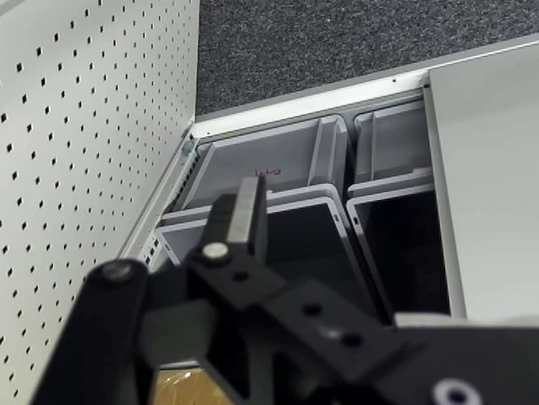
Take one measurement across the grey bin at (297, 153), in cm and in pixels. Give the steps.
Real span ≈ 36.9 cm
Edges: (197, 169), (347, 153)
Span in the image = √((347 - 197)² + (169 - 153)²) = 151 px
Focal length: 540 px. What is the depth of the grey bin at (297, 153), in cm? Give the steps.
Distance = focal length · real span / span in the image = 540 · 36.9 / 151 = 132.0 cm
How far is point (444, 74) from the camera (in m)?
1.21
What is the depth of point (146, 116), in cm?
102.9
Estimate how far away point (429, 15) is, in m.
1.22
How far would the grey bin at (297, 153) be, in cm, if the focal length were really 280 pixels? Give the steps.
Distance = focal length · real span / span in the image = 280 · 36.9 / 151 = 68.4 cm
